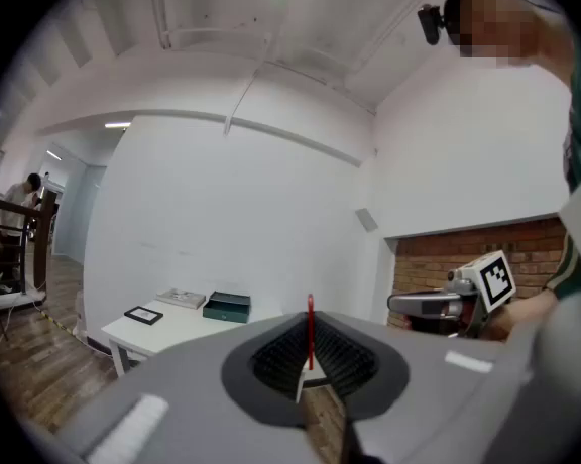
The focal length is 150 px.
Could you figure out which of point (276, 157) and the box at (227, 306) is farther away?
point (276, 157)
Camera-to-point (423, 124) range?
about 83.7 cm
Find the distance between point (346, 320) and the camera.
about 8.6 cm
please estimate depth for point (263, 313)
about 89.0 cm
Compute the depth of point (261, 197) in camera coordinates.
about 108.1 cm
Give the depth of point (299, 136) relative to the camera.
about 117.8 cm
